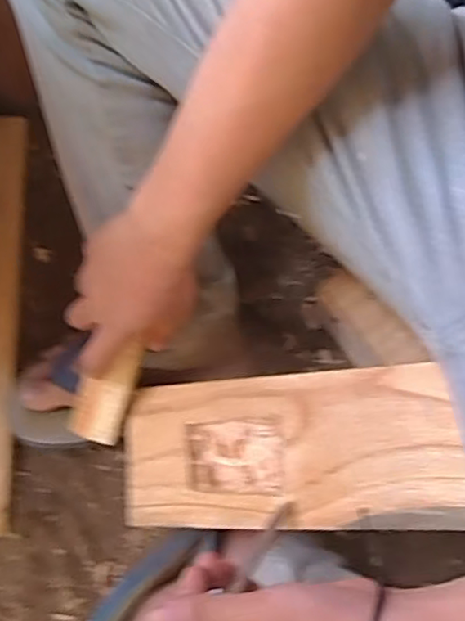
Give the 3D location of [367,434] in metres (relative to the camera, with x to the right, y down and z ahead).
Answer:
(0.097, 0.090, 0.463)

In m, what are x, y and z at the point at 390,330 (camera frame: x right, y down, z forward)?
(0.129, 0.017, 0.527)

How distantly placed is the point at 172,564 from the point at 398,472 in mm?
216

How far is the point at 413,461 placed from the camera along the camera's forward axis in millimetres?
450

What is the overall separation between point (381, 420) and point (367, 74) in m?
0.238

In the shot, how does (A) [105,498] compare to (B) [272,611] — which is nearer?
(B) [272,611]

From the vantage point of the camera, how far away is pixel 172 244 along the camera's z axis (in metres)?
0.391

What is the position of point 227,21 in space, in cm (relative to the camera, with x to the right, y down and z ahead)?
(-0.3, -15.6, 33.2)

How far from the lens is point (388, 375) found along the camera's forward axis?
46.8 cm

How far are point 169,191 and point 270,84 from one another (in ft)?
0.286

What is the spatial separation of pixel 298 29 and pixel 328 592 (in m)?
0.286

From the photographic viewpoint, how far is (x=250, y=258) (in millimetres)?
677

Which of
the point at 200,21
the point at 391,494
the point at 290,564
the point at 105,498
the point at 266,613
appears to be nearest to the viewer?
the point at 266,613

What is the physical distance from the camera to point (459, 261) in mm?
366

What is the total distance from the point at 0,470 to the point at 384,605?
1.307 ft

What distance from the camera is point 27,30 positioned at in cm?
42.3

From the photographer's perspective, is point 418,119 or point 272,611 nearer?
point 272,611

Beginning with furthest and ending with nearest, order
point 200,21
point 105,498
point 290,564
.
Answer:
1. point 105,498
2. point 290,564
3. point 200,21

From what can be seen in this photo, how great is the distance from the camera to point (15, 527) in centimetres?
58.5

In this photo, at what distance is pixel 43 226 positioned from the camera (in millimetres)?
644

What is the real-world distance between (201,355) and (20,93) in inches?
13.67

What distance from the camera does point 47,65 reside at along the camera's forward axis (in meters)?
0.428
